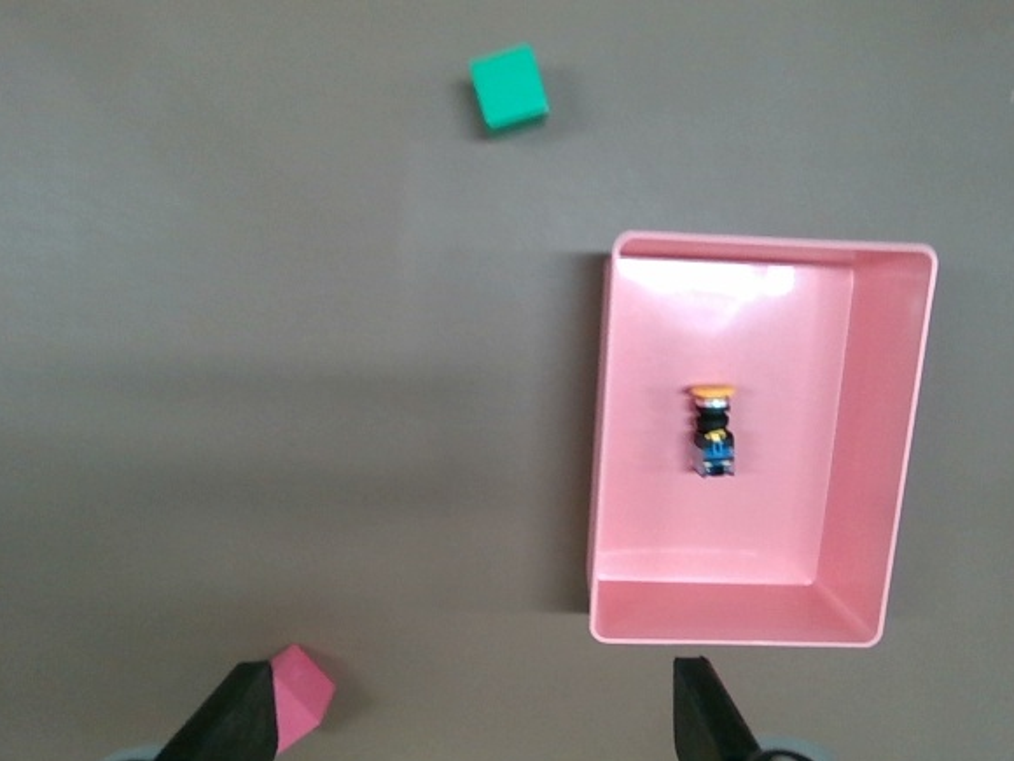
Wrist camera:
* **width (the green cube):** 4.9 centimeters
